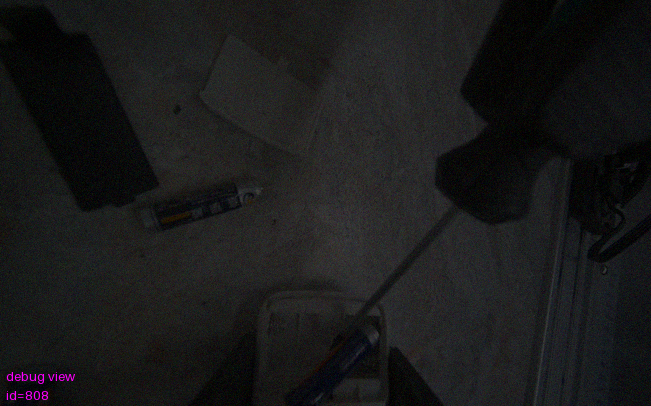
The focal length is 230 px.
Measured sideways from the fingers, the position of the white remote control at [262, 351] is 1.8 cm to the left.
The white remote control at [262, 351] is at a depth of 8.2 cm.
